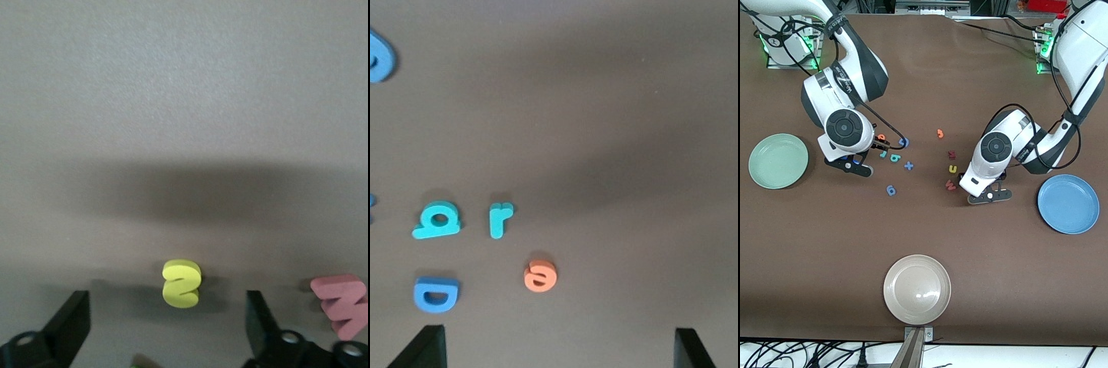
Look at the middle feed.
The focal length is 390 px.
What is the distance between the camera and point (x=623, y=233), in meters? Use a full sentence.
Along the camera's viewing axis, point (x=623, y=233) is 0.309 m out.
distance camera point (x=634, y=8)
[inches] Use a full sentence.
Point (x=634, y=8) has a depth from the camera of 9.4 in.
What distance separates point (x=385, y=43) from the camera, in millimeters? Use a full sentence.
The camera is separated from point (x=385, y=43) by 229 mm.
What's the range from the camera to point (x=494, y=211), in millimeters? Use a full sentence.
The depth of point (x=494, y=211) is 280 mm.
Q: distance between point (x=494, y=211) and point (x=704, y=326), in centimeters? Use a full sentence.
Going straight from point (x=494, y=211) to point (x=704, y=326) covers 24.0 cm.
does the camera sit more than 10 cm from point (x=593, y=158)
Yes.
